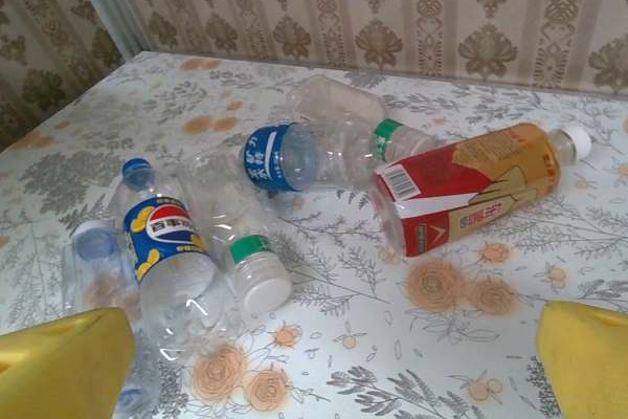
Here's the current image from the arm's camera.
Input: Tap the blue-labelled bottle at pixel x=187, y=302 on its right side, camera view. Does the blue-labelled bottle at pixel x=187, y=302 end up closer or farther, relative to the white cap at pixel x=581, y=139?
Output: farther
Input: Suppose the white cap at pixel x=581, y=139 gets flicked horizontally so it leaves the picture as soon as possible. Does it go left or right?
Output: right
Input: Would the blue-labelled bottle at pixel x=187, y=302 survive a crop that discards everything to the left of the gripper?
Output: no
